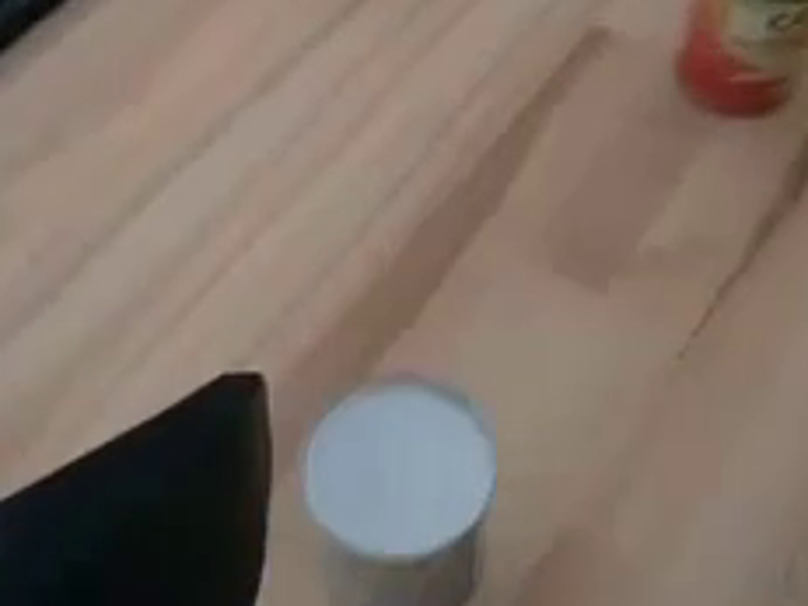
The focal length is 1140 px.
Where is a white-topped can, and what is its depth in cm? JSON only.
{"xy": [400, 464], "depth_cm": 39.6}
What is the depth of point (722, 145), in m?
0.610
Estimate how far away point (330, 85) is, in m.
0.615
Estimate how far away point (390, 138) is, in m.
0.597
